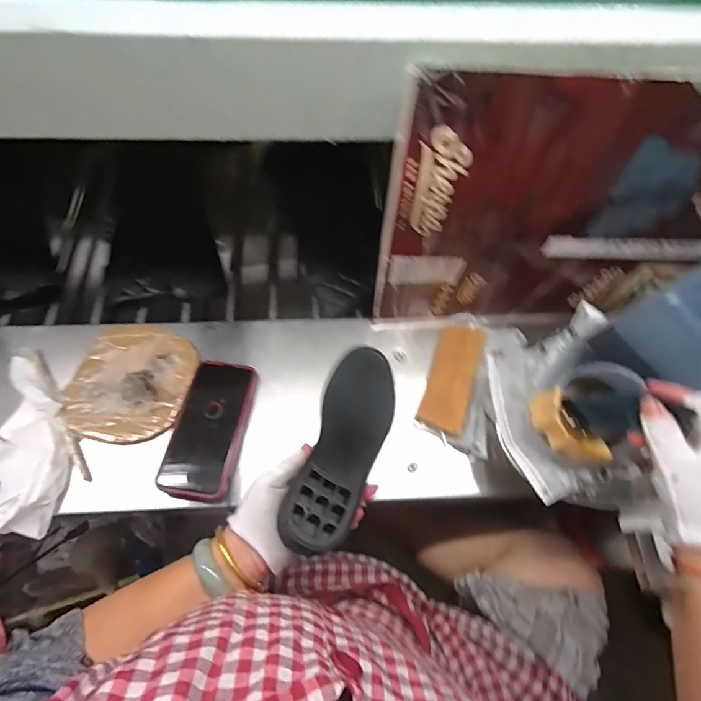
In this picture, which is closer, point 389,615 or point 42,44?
point 42,44

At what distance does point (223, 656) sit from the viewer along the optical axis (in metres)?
0.245

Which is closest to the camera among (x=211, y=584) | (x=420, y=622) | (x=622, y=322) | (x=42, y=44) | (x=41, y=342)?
(x=42, y=44)

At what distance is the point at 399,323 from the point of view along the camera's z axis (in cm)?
57.6

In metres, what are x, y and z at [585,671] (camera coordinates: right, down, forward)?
(0.272, 0.371, 0.475)

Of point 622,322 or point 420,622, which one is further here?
point 420,622

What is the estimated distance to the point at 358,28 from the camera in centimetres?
30.2

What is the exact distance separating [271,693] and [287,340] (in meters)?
0.397

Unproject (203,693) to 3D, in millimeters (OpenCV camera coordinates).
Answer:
(-79, 186, 222)

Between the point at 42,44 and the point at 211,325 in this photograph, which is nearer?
the point at 42,44

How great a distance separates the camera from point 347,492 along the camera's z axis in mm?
409

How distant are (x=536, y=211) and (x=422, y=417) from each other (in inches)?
10.31

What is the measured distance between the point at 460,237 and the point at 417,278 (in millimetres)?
73

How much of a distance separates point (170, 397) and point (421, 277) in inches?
13.36

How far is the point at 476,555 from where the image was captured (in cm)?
57.1

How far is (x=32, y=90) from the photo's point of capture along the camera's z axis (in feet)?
0.990

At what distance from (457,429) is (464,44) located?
36.7 centimetres

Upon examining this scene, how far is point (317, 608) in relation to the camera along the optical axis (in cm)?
32.7

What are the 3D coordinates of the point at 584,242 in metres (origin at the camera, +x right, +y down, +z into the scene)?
(0.247, -0.114, 0.435)

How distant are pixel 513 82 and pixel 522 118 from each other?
1.22 inches

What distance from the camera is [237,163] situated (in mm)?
622

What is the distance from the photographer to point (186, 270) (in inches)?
26.50

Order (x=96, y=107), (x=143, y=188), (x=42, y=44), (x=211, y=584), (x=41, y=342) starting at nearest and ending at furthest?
(x=42, y=44)
(x=96, y=107)
(x=211, y=584)
(x=41, y=342)
(x=143, y=188)
